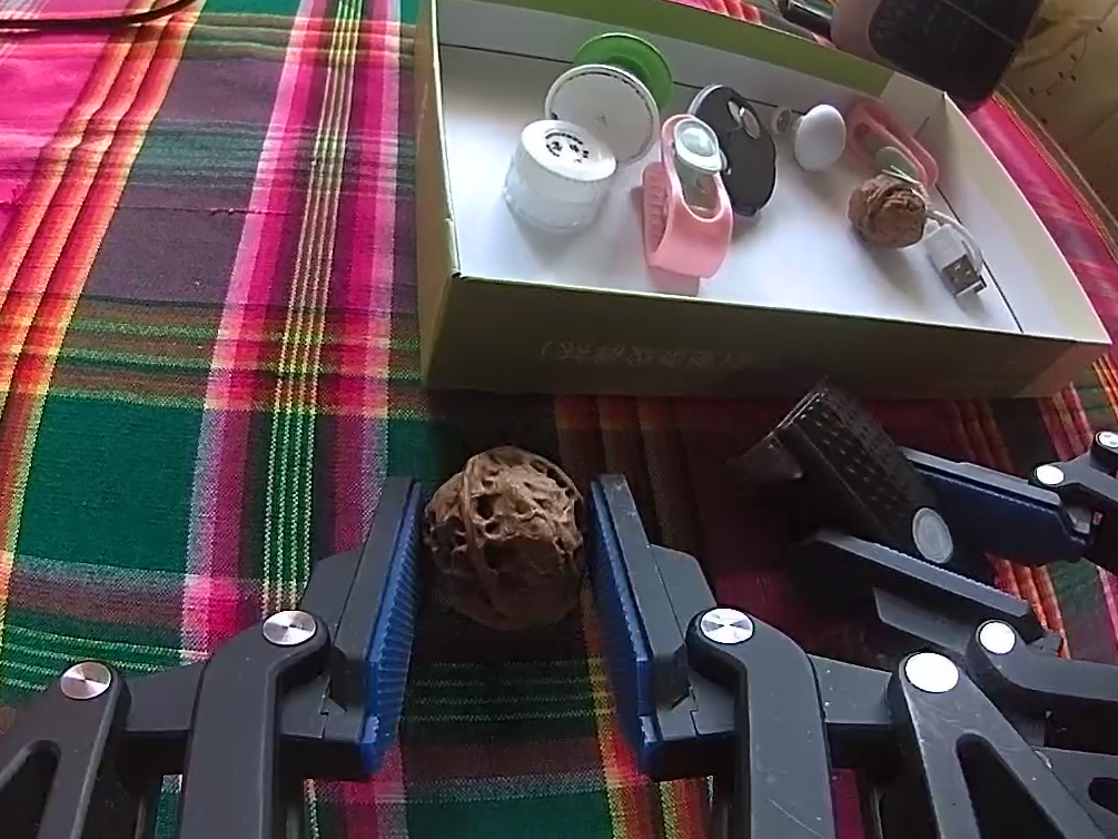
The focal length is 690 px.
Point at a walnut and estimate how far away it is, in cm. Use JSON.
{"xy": [505, 526], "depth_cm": 10.2}
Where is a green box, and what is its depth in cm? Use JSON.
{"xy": [517, 311], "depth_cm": 12.1}
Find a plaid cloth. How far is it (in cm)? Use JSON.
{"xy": [48, 365], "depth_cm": 12.5}
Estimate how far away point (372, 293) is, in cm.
15.7
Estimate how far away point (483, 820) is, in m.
0.095
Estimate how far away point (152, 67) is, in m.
0.191
